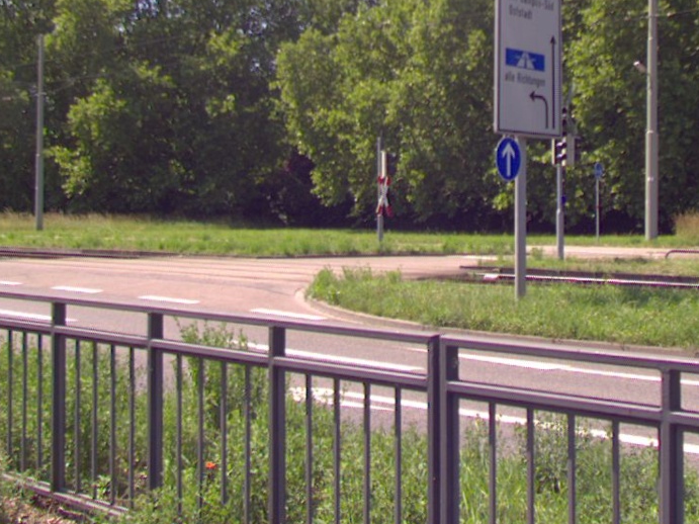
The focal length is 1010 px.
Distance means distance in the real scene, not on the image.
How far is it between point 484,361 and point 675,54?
35.3m

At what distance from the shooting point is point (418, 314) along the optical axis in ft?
45.7

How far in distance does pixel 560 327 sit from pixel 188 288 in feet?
31.0

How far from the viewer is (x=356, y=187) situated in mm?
57811

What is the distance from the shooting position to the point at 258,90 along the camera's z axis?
65430 millimetres

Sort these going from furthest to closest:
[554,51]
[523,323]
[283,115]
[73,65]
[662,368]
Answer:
[73,65] → [283,115] → [554,51] → [523,323] → [662,368]

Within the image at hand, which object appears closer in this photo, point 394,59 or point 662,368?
point 662,368

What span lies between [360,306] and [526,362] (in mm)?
4568

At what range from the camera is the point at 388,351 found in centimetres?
1153

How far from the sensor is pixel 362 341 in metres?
12.6

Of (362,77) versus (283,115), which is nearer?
(362,77)

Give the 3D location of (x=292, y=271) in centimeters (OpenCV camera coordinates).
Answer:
(-139, 22, 2482)

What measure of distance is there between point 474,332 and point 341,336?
1726 mm

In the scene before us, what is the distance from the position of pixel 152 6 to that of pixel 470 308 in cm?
5875

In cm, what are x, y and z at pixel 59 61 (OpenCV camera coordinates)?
(-1897, -1280, 6571)

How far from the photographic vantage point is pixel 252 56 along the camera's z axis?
64622 millimetres

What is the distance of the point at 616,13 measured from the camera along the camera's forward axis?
134 feet

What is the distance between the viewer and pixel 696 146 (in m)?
42.4

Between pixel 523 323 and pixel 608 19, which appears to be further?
pixel 608 19

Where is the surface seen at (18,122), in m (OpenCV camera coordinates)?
(-21.53, -8.82, 65.69)

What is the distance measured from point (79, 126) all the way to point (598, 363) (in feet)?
183

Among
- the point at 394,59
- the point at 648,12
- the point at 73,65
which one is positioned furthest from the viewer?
the point at 73,65

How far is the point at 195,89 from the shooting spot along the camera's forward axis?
63.8 m
